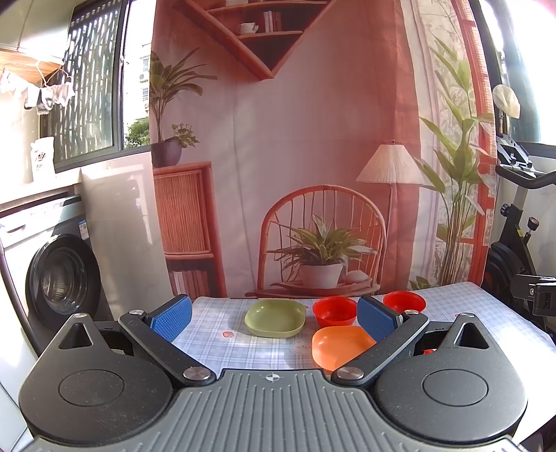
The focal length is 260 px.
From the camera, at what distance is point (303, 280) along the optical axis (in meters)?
0.87

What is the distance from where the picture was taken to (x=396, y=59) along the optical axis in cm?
63.4

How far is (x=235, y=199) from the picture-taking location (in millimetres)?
792

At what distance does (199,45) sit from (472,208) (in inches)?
44.10

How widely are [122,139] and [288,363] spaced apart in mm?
1419

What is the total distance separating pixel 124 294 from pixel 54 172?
0.90m

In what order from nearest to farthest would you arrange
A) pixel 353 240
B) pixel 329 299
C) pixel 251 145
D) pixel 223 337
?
1. pixel 223 337
2. pixel 329 299
3. pixel 251 145
4. pixel 353 240

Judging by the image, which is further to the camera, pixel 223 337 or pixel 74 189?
pixel 74 189

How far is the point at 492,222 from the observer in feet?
2.54

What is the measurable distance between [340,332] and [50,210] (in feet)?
4.48

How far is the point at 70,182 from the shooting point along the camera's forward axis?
1.11 metres

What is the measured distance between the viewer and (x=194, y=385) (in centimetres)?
5.6

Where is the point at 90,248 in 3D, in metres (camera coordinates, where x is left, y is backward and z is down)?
(1.061, -1.247, 0.081)

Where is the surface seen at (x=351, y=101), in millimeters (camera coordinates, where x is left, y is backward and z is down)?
(-237, -689, -404)

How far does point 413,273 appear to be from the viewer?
858 millimetres

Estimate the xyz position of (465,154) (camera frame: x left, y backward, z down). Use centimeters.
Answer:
(-68.8, -71.0, -28.8)

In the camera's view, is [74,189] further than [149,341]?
Yes

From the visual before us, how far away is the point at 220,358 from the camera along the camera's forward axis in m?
0.53

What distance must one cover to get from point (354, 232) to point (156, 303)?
3.804ft

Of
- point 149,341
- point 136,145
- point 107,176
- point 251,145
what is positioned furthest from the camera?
point 136,145

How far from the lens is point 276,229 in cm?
81.6

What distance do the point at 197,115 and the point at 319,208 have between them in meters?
0.47

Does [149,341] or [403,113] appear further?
[403,113]
